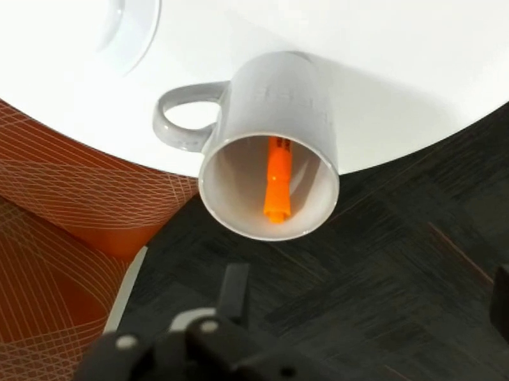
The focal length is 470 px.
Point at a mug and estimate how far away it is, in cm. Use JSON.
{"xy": [271, 99], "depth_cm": 29.3}
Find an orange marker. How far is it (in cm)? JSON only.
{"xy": [280, 150], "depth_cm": 33.5}
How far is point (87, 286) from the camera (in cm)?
89.2
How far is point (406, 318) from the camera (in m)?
1.784
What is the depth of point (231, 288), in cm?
13.7
